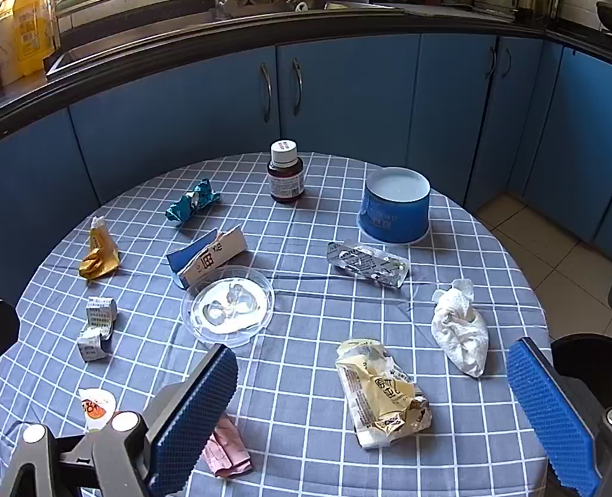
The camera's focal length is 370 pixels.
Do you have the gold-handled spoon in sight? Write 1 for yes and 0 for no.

0

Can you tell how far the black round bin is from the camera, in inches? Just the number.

13.4

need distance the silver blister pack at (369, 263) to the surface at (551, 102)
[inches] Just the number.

50.6

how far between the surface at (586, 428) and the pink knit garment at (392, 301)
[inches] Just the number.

not found

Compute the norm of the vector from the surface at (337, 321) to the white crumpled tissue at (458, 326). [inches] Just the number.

4.2

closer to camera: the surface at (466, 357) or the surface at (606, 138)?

surface at (466, 357)

